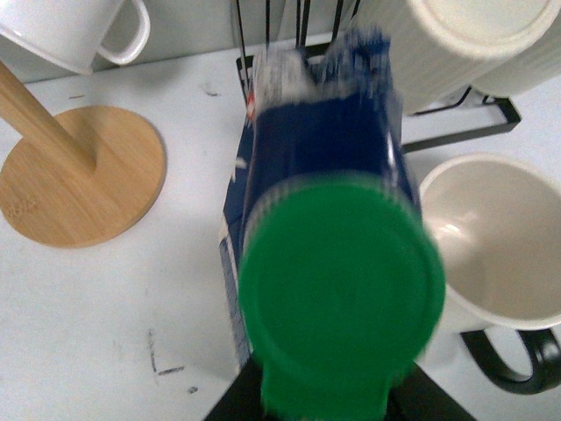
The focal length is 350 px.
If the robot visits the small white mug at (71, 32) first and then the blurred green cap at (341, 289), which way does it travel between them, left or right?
right
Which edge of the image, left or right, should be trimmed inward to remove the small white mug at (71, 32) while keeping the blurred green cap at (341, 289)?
left
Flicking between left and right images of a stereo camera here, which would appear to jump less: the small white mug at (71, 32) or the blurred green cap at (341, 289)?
the small white mug
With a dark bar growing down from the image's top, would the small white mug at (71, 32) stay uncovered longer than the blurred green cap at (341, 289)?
no
